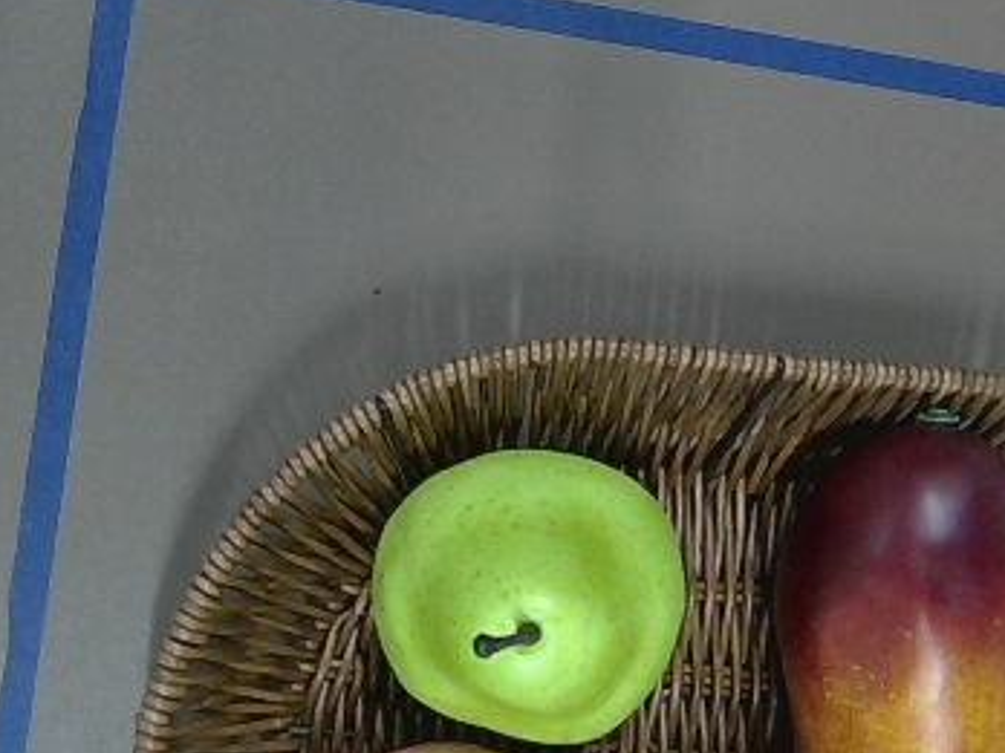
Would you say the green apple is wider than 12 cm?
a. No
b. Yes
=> a
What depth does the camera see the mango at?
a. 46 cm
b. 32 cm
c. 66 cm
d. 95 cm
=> b
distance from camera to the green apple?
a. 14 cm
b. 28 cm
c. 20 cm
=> b
